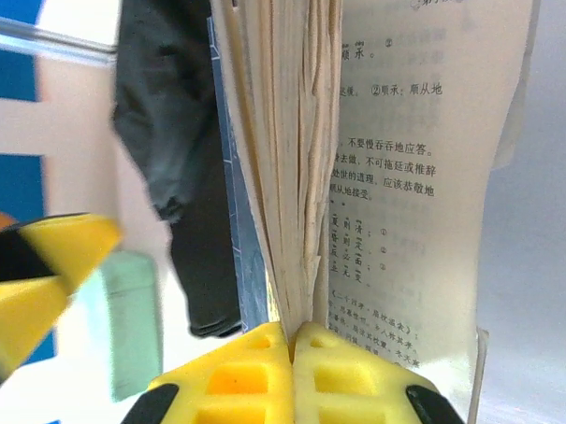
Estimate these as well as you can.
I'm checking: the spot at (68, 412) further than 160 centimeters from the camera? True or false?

false

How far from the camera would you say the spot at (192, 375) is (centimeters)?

It's 6.6 centimeters away.

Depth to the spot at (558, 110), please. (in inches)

Its depth is about 7.6 inches.

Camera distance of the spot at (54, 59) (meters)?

0.766 meters from the camera.

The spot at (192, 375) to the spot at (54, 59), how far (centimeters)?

About 90.8 centimeters, straight-line.

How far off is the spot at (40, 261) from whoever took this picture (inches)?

I'd estimate 10.3 inches.

